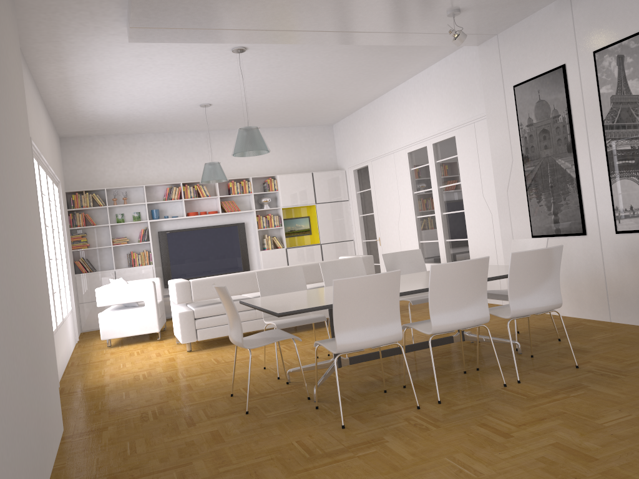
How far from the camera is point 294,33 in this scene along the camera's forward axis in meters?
5.78

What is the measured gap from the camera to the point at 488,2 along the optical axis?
555cm

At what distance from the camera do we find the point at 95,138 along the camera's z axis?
10210mm

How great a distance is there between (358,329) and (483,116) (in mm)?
4625

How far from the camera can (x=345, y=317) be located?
11.5 ft

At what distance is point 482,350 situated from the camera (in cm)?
499

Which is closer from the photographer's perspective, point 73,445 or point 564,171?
point 73,445

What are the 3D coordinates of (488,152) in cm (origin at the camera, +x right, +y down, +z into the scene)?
(221, -98, 722)

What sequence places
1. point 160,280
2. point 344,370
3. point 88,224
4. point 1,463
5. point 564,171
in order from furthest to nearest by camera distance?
point 88,224 → point 160,280 → point 564,171 → point 344,370 → point 1,463

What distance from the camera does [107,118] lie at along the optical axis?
9059mm

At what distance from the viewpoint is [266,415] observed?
3880 mm

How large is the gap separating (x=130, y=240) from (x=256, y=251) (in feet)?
7.80

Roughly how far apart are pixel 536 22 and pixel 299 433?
4989mm

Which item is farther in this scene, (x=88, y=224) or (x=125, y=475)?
(x=88, y=224)

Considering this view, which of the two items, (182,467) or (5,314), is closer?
(5,314)

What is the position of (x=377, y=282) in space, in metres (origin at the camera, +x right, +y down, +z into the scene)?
(0.37, 0.35, 3.50)

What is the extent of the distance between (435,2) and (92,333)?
7513 mm

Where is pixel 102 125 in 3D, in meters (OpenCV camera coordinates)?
(-3.73, -1.75, 9.48)

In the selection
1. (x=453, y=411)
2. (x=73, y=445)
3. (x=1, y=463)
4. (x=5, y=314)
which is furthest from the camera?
(x=73, y=445)

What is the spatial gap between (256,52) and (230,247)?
16.1 ft

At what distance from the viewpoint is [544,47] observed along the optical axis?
5.93 metres

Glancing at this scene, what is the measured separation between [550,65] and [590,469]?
4.56m

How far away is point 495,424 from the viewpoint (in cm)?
321
